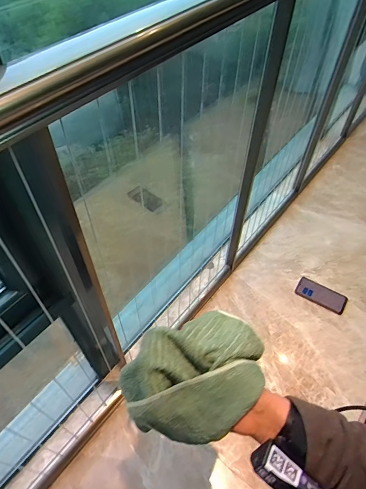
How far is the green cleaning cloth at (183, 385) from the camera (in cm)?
42.2
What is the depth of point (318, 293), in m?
1.162
